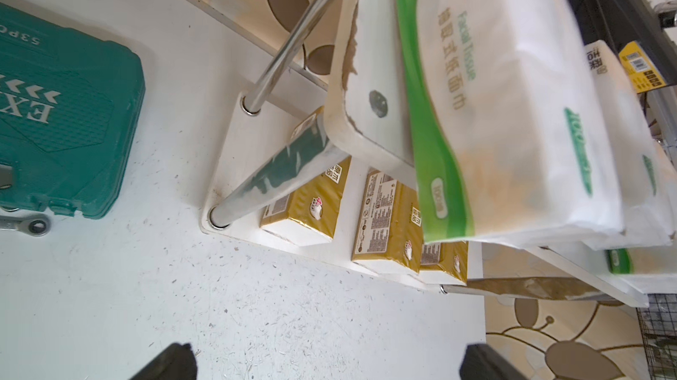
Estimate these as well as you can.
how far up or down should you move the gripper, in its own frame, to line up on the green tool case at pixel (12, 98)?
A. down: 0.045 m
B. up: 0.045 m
B
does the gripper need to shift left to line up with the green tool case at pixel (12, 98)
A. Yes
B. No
A
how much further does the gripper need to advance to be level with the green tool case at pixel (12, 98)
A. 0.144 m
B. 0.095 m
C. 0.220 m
C
